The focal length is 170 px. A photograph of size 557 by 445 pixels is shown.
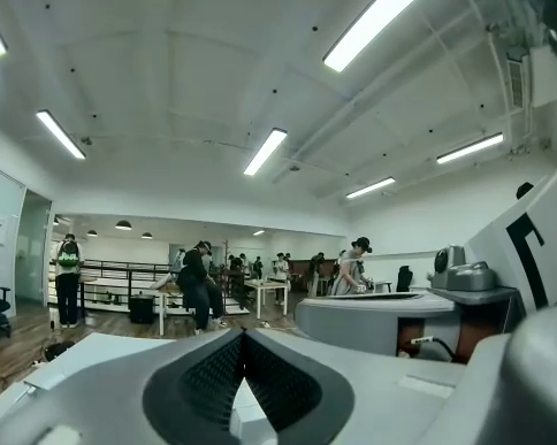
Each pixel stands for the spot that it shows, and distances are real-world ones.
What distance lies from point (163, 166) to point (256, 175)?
2.249m

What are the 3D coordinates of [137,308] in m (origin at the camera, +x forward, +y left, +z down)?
(2.210, 2.480, 1.522)

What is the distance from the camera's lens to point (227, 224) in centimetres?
390.8

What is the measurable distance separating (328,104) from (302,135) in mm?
807

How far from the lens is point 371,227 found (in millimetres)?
4991

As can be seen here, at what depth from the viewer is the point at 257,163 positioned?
9.064ft

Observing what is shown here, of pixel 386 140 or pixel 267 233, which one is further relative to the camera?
pixel 267 233

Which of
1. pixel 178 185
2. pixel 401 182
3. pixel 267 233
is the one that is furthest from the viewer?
pixel 267 233

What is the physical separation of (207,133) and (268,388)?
3.700 meters

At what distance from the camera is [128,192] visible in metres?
2.867

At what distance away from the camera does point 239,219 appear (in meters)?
4.064

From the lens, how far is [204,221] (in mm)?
3628

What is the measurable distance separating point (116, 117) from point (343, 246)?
6668mm

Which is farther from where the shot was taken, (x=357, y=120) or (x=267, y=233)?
(x=267, y=233)

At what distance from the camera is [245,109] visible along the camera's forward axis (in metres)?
2.588

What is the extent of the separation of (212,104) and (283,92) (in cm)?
111.0

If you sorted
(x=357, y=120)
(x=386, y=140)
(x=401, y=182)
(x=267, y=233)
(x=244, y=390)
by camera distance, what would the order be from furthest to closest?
(x=267, y=233) → (x=401, y=182) → (x=386, y=140) → (x=357, y=120) → (x=244, y=390)

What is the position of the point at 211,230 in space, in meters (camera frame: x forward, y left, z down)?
(4.688, 1.911, 0.208)

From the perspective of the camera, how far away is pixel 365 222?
16.970ft

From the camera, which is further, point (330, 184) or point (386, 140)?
point (330, 184)

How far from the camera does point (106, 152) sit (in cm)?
267.1

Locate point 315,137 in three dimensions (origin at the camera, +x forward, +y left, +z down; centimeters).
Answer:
(302.4, -69.3, -151.5)

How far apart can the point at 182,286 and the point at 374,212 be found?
5209 millimetres
